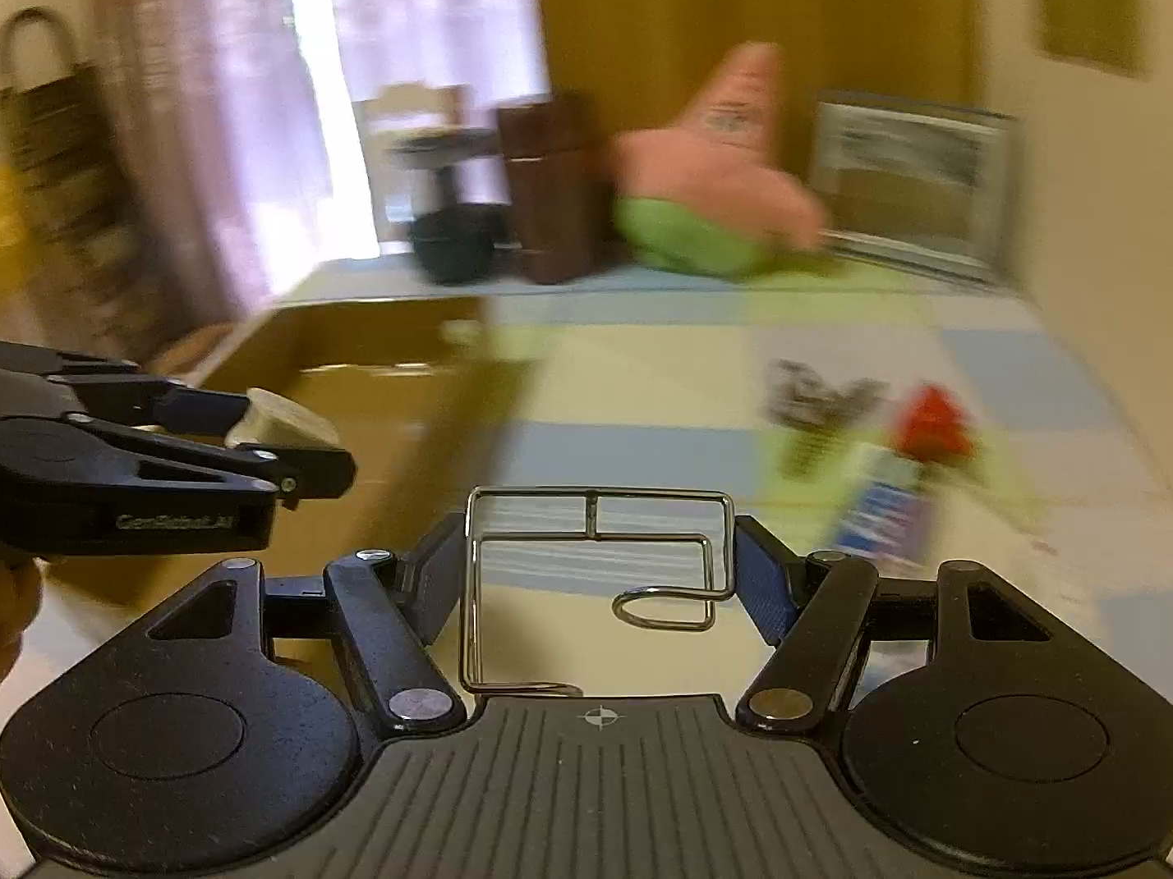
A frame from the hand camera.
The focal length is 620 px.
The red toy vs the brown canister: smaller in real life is the red toy.
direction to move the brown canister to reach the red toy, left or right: right
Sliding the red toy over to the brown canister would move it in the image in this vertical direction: up.
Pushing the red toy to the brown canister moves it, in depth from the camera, farther
